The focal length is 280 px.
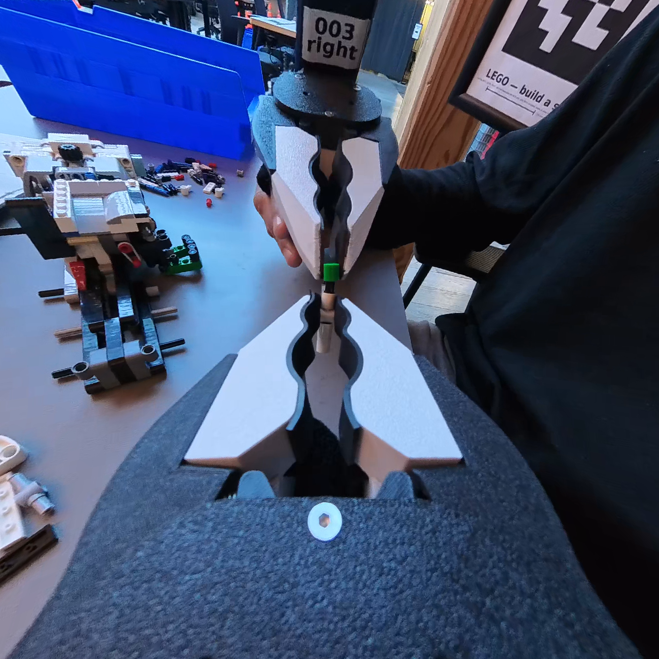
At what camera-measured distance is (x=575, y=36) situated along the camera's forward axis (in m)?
0.412

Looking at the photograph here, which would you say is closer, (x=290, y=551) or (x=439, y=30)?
(x=290, y=551)

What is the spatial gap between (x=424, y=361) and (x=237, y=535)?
0.072m

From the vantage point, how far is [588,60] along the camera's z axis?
1.355ft

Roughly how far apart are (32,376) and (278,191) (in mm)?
179

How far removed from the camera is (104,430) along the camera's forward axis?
0.502ft

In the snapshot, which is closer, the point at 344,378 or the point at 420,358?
the point at 420,358

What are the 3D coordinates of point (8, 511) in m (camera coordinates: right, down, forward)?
(-0.141, 0.080, 0.122)

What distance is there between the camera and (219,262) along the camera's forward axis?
0.861ft

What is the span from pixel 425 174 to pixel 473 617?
408 mm

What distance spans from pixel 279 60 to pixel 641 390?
11.249ft

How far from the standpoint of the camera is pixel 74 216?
178mm

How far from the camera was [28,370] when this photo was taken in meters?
0.164

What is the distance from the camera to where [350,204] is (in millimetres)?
147

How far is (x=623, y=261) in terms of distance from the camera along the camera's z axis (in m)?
0.214

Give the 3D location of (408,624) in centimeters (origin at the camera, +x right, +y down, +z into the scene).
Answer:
(1.1, 4.2, 3.9)

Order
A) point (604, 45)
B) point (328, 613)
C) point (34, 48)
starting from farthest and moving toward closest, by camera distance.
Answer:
point (604, 45)
point (34, 48)
point (328, 613)
